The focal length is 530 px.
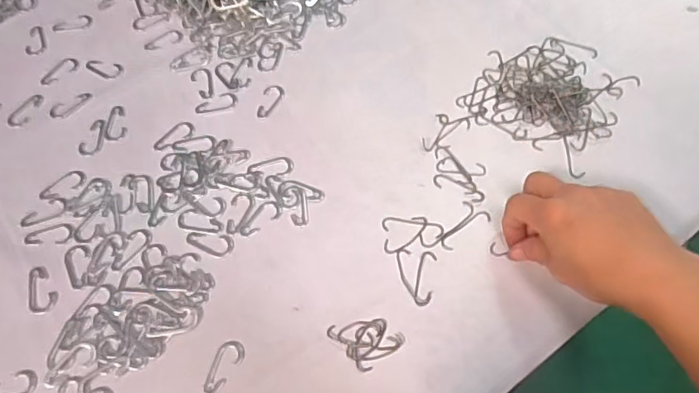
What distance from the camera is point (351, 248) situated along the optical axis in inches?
15.84

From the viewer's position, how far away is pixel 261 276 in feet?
1.303

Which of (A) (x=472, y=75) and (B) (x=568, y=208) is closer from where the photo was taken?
(B) (x=568, y=208)

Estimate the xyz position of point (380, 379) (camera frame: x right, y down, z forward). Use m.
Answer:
(0.021, 0.122, 0.356)

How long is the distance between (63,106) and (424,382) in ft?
1.263

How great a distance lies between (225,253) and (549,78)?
315 mm

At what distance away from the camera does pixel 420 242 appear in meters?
0.402

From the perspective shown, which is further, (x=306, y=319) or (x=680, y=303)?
(x=306, y=319)

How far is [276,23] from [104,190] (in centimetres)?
21.7

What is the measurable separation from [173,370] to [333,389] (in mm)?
110

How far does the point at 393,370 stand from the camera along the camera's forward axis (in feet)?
1.176

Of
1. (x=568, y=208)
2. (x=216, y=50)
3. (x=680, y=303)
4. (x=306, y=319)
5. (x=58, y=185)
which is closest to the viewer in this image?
(x=680, y=303)

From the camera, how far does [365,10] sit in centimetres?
51.1

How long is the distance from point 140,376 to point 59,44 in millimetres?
329

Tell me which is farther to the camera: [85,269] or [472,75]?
[472,75]

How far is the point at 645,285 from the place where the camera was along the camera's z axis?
0.284 metres

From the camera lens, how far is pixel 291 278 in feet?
1.296

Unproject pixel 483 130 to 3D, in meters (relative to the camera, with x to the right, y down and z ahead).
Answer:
(0.114, -0.057, 0.444)

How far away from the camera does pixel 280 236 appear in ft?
1.345

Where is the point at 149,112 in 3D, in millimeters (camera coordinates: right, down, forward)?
(-176, -74, 465)

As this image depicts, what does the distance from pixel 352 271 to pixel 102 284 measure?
0.607 feet

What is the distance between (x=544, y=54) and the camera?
47.7 cm

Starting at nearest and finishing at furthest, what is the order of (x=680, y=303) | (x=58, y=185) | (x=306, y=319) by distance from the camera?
(x=680, y=303), (x=306, y=319), (x=58, y=185)
